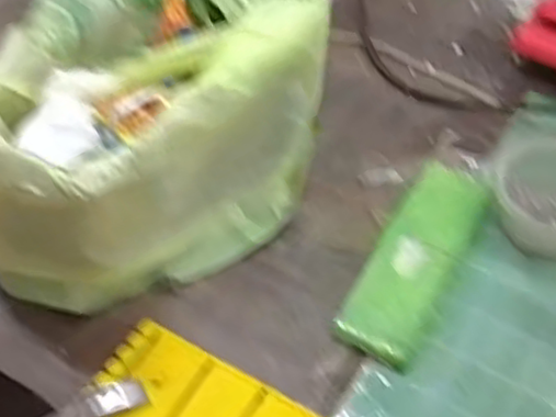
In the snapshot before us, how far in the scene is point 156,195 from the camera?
0.52 meters

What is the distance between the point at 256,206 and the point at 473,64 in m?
0.27

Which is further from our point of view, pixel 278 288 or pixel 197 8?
pixel 197 8

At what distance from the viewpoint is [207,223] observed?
0.57m

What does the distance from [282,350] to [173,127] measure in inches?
6.68

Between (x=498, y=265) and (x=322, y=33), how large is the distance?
0.22m

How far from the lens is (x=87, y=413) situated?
1.563ft

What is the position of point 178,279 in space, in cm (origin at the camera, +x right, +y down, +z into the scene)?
(-7.3, 5.2, 54.6)

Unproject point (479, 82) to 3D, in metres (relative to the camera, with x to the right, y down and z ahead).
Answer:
(0.190, -0.118, 0.693)

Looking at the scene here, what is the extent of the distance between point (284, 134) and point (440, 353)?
8.09 inches

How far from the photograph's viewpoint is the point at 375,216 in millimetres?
590

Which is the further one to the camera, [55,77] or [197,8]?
[197,8]

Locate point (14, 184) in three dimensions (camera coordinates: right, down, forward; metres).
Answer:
(-0.161, -0.014, 0.461)

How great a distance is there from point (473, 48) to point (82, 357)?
458 millimetres

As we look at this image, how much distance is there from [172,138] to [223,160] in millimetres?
62

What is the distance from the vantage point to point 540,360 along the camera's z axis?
0.51m

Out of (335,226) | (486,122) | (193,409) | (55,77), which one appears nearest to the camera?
(193,409)

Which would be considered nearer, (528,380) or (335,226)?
(528,380)

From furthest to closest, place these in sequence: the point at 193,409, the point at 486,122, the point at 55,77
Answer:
the point at 486,122 → the point at 55,77 → the point at 193,409

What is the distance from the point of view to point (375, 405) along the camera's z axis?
1.582ft

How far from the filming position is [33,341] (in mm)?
511

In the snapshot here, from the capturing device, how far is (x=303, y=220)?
23.36 inches

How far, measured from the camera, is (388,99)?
67.4 centimetres
